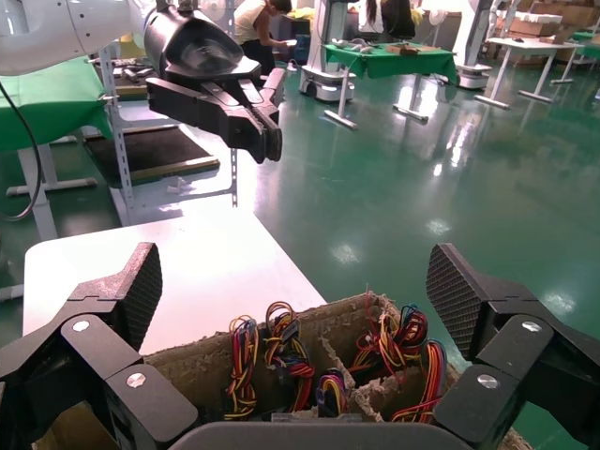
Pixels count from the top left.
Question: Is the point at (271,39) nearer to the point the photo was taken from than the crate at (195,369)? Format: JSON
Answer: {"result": false}

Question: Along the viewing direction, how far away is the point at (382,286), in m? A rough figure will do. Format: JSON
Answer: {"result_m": 2.00}

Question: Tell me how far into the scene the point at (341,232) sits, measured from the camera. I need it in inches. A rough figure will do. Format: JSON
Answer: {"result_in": 93}

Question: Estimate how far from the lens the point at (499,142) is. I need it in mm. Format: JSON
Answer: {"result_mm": 3830}

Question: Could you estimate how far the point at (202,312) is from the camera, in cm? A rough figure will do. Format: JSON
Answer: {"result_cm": 81}

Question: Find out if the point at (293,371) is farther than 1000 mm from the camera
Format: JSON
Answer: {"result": false}

